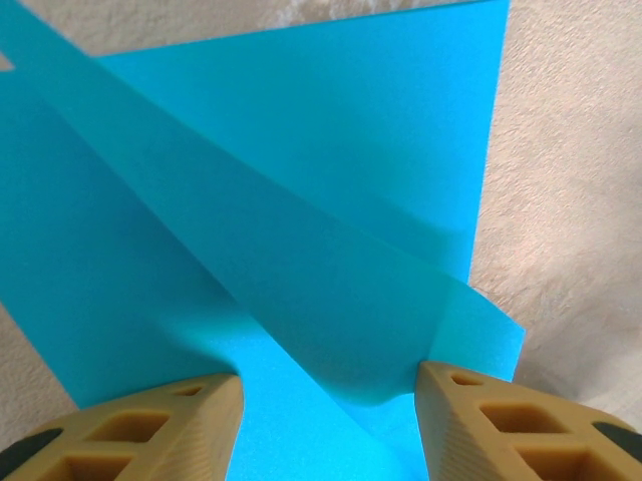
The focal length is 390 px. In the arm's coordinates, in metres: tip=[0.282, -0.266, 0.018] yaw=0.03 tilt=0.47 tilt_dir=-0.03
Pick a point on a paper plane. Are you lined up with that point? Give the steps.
Paper plane: pixel (302, 252)
Where the gripper would land: (320, 380)
Error right in the picture ≈ -0.003 m
Error up in the picture ≈ 0.035 m
Picture right, in the arm's axes = (cos(yaw), sin(yaw)) = (cos(0.03), sin(0.03)) = (1.000, 0.030)
Picture up, in the arm's axes = (-sin(yaw), cos(yaw)) = (-0.030, 1.000)
Move = error right × picture right + error up × picture up = -0.003 × (1.000, 0.030) + 0.035 × (-0.030, 1.000) = (-0.004, 0.035) m
Goal = tip + move = (0.282, -0.266) + (-0.004, 0.035) = (0.278, -0.231) m
Length of the move = √((-0.004)² + 0.035²) = 0.035 m
Lined up (within 0.02 m)? 0.035 ≥ 0.02, so no
